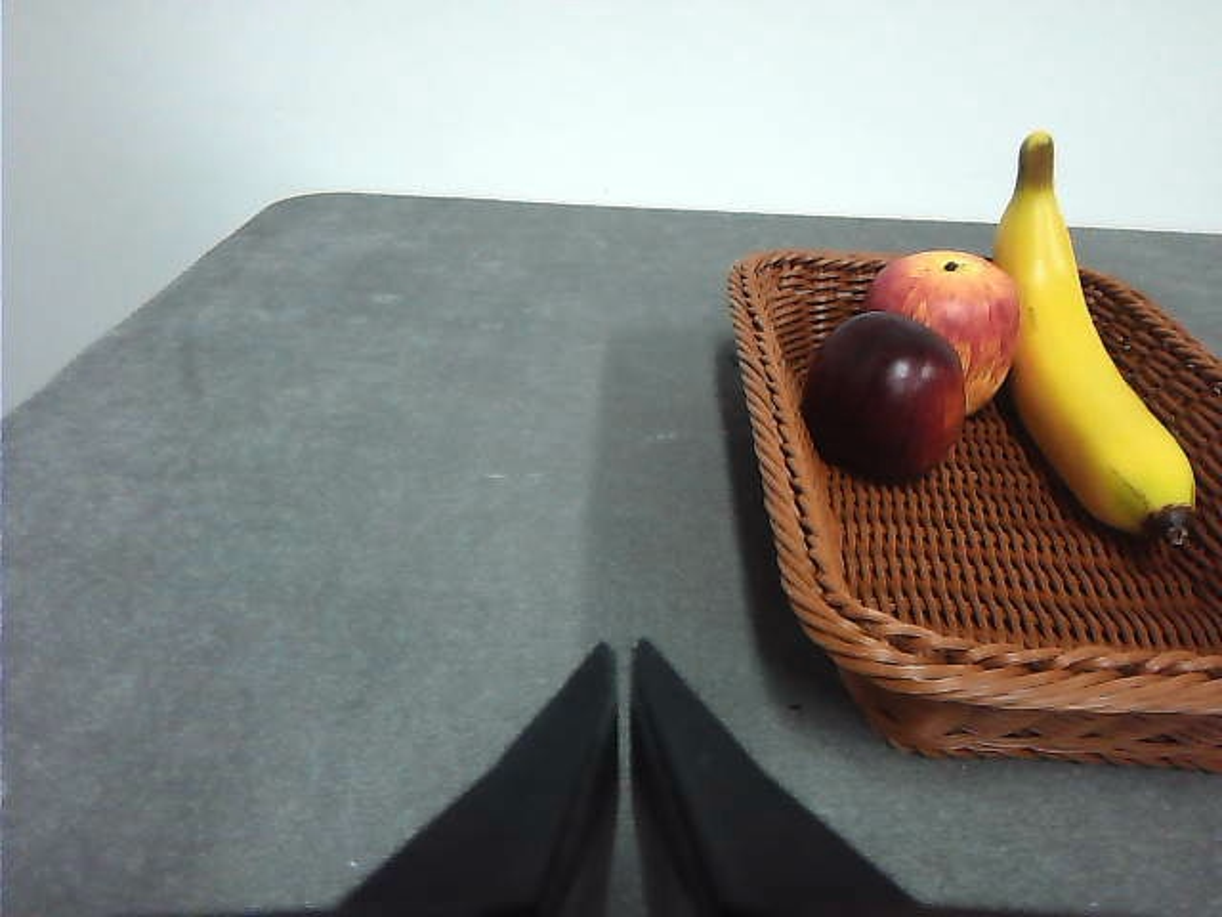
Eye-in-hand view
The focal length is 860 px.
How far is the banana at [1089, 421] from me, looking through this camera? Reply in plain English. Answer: From the lens, the banana at [1089, 421] is about 33.8 cm away.
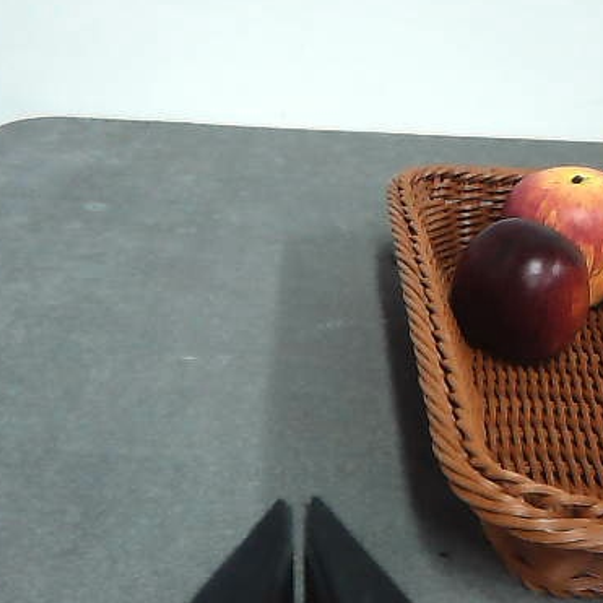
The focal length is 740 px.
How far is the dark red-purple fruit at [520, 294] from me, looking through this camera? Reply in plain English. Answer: From the lens, the dark red-purple fruit at [520, 294] is about 32.8 cm away.
